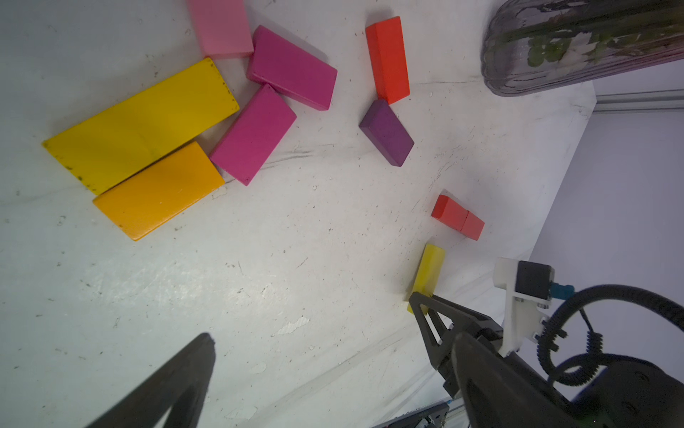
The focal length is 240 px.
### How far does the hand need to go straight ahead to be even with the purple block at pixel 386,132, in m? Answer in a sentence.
The purple block at pixel 386,132 lies ahead of the gripper tips, along the gripper axis, by 0.165 m.

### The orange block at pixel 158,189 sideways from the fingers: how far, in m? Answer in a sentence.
The lateral offset of the orange block at pixel 158,189 from the gripper fingertips is 0.103 m left.

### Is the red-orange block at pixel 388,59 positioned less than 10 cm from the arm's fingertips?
Nope

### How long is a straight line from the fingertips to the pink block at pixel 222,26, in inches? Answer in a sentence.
The pink block at pixel 222,26 lies roughly 6.6 in from the fingertips.

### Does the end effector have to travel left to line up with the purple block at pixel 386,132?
Nope

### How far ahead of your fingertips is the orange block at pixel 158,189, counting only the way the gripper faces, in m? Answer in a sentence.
Counting only the direction the gripper points, the orange block at pixel 158,189 is ahead of the jaw tips by 0.067 m.

